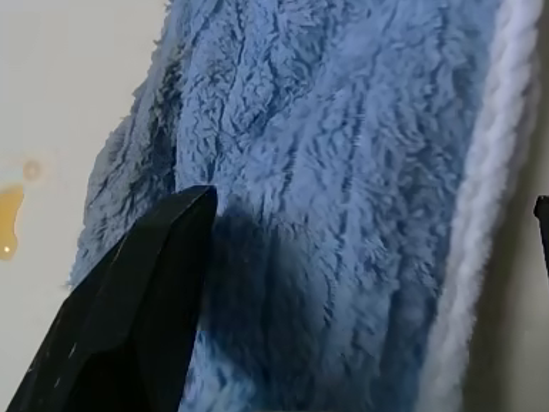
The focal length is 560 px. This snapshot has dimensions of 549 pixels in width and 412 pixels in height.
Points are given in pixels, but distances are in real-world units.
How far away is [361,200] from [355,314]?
0.023 meters

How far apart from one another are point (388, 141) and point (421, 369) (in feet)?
0.153

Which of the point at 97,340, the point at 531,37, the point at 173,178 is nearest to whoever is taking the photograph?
the point at 97,340

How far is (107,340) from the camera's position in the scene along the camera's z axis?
7.8 cm

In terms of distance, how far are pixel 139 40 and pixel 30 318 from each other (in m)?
0.098

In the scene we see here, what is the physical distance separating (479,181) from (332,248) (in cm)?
3.4

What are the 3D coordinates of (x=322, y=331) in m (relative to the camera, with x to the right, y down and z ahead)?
(0.010, 0.025, 0.113)

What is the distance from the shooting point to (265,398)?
0.117 meters

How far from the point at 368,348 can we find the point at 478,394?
0.032 m

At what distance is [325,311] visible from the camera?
113 mm

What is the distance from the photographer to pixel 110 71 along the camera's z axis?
0.645 feet

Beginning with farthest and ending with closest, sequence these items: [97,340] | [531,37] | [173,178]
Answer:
[173,178], [531,37], [97,340]

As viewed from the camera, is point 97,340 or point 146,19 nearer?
point 97,340

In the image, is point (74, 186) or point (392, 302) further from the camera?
point (74, 186)

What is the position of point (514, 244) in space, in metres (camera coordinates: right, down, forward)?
(0.055, 0.009, 0.124)

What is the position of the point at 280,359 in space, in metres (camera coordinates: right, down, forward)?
(0.001, 0.031, 0.116)

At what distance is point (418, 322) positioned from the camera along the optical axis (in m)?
0.112

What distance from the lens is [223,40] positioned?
0.142m

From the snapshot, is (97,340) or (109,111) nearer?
(97,340)

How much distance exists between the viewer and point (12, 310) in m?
0.200

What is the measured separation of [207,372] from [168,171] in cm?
5.5

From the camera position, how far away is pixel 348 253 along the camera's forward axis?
0.368ft

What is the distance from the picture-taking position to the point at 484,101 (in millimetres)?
113
